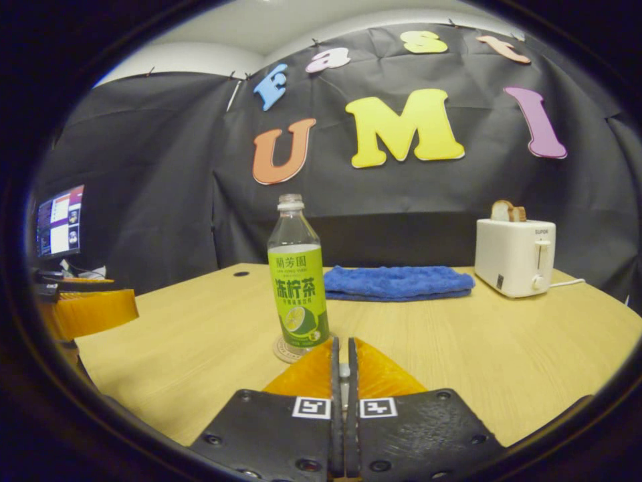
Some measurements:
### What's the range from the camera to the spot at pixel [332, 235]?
32.8 inches.

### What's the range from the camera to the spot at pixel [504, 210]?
14.7 inches.

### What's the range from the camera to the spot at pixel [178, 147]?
36.0 inches.

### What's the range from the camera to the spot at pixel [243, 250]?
44.7 inches.

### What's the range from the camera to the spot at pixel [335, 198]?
31.6 inches.

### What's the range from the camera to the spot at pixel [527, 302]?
10.5 inches.

